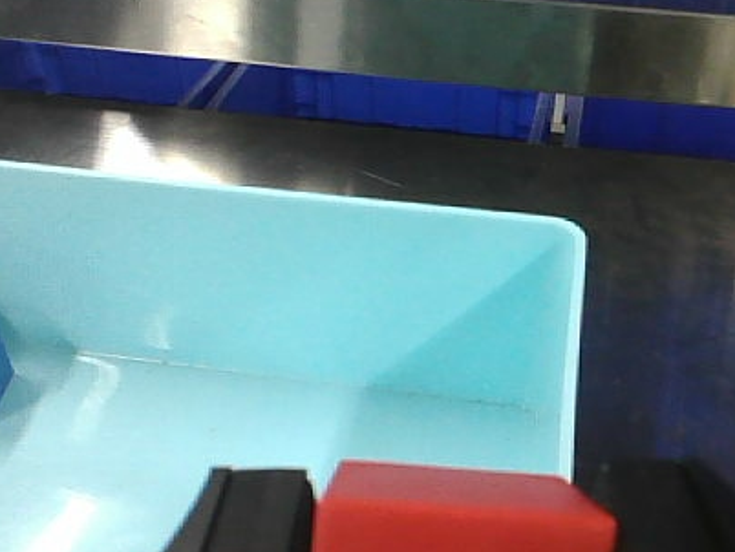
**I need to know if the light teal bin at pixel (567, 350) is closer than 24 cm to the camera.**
No.

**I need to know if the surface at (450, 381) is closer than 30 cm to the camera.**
No.

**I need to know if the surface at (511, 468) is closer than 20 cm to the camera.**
No.

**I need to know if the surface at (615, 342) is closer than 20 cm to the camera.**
No.

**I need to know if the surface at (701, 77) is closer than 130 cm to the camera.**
Yes.

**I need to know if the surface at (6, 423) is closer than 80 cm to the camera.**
Yes.

